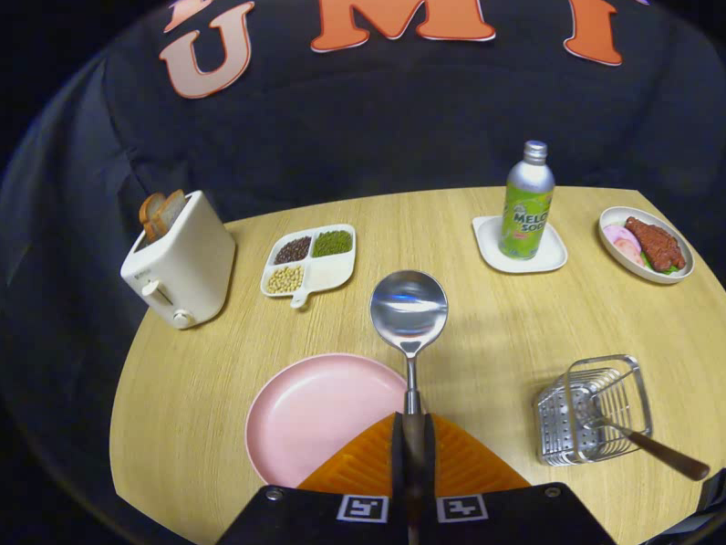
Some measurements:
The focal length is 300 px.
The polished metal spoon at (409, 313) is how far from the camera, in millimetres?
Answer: It's roughly 149 millimetres from the lens.
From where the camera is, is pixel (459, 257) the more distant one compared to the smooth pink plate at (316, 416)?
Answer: Yep
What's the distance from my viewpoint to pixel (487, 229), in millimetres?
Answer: The camera is 449 millimetres from pixel (487, 229).
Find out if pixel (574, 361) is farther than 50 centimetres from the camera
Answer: Nope
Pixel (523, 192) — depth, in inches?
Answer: Pixel (523, 192) sits about 11.8 inches away.
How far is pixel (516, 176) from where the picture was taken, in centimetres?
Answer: About 30.0 centimetres.
